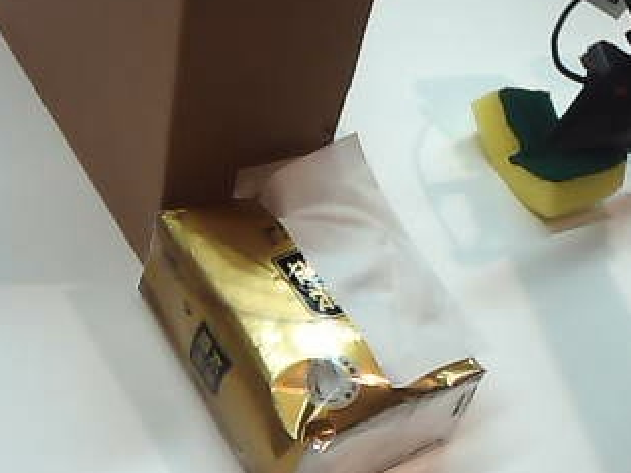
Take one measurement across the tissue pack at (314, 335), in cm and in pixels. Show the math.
Actual size ~ 13.9 cm
Edges: (237, 200), (389, 465)
Apparent size = sqrt((389 - 237)**2 + (465 - 200)**2) = 305 px
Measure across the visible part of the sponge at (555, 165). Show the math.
Actual size ~ 10.3 cm
Edges: (475, 102), (599, 199)
Apparent size = sqrt((599 - 475)**2 + (199 - 102)**2) = 157 px
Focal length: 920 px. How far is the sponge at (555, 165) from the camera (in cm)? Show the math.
Depth = focal length * actual size / apparent size = 920 * 10.3 / 157 = 60.4 cm
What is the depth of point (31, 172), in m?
0.480
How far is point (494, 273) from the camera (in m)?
0.539
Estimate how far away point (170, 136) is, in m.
0.389
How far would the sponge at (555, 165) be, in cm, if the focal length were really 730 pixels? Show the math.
Depth = focal length * actual size / apparent size = 730 * 10.3 / 157 = 47.9 cm
